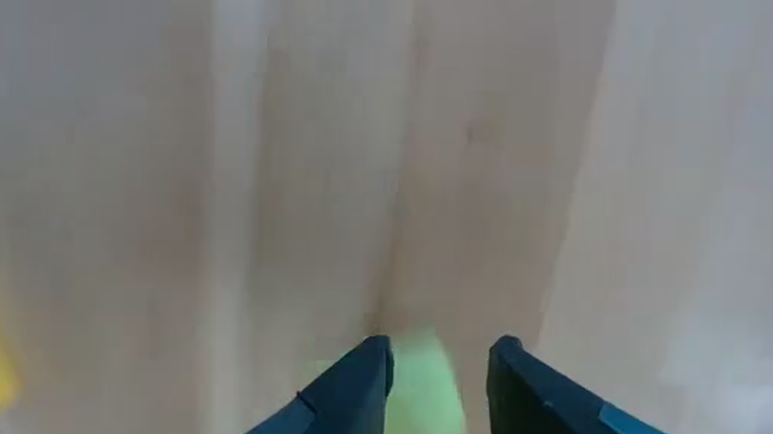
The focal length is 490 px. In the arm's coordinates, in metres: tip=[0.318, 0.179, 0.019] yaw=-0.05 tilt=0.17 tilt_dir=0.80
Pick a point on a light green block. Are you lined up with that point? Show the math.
Light green block: at (424, 406)
Where the gripper would land: (416, 323)
Offset right in the picture ≈ 0.002 m
Offset up in the picture ≈ -0.027 m
Picture right, in the arm's axes = (cos(yaw), sin(yaw)) = (cos(-0.05), sin(-0.05)) = (0.999, -0.050)
Picture up, in the arm's axes = (-sin(yaw), cos(yaw)) = (0.050, 0.999)
Move = offset right × picture right + offset up × picture up = 0.002 × (0.999, -0.050) + (-0.027) × (0.050, 0.999) = (0.001, -0.027) m
Target = tip + move = (0.318, 0.179) + (0.001, -0.027) = (0.319, 0.152) m
Distance to move = √(0.001² + (-0.027)²) = 0.027 m
Lined up (within 0.02 m)? 0.027 ≥ 0.02, so no
